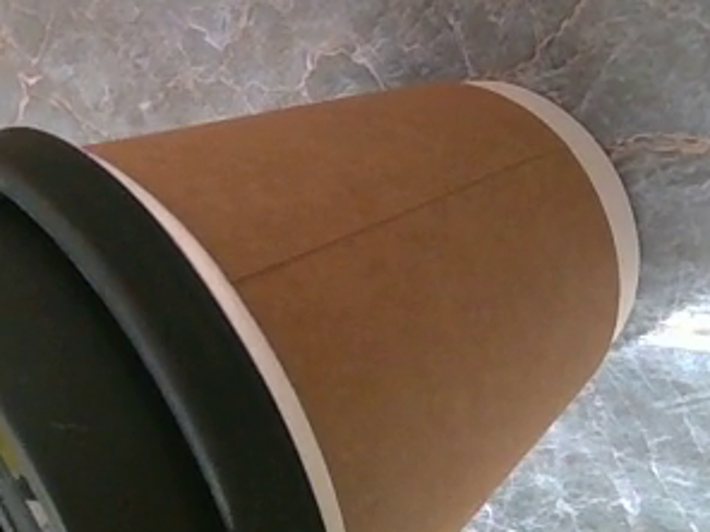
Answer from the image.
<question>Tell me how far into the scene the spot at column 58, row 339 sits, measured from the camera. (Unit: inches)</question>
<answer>That's 3.8 inches.</answer>
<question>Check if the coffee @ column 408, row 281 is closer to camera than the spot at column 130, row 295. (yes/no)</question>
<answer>No</answer>
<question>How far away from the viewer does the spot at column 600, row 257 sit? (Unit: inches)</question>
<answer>6.0 inches or so.</answer>
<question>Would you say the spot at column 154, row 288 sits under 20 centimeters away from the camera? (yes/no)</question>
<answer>Yes</answer>
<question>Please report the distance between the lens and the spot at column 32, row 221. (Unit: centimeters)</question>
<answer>The spot at column 32, row 221 sits about 10.6 centimeters away.</answer>
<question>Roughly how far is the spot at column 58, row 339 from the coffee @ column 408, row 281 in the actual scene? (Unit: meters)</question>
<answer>The distance is about 0.042 meters.</answer>
